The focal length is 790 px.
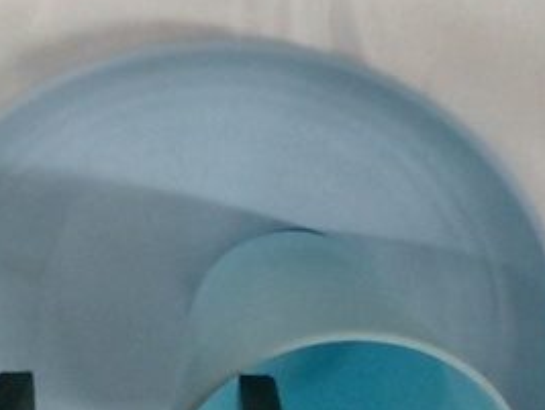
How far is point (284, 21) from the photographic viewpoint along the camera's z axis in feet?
0.706

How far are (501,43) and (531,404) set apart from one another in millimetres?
111

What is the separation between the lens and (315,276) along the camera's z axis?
19.0cm

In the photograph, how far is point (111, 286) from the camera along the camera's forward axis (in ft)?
0.767

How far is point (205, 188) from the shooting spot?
22.6cm

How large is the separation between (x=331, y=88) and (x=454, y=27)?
3.7cm

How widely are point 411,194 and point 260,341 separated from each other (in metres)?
0.091

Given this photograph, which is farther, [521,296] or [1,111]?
[521,296]

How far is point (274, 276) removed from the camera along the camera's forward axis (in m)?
0.194

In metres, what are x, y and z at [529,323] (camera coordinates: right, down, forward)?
(0.076, 0.035, 0.248)

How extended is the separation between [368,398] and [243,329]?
0.061 metres

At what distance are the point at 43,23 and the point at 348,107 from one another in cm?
8.7

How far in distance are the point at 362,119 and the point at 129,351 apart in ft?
0.324

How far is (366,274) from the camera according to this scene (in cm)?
21.8

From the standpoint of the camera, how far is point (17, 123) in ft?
0.707

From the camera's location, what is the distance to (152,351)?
0.242 m

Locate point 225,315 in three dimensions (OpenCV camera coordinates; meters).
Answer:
(-0.011, 0.025, 0.185)

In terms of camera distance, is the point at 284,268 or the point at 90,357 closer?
the point at 284,268

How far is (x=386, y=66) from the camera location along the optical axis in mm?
222

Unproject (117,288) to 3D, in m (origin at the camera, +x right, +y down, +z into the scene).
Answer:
(-0.046, 0.025, 0.234)
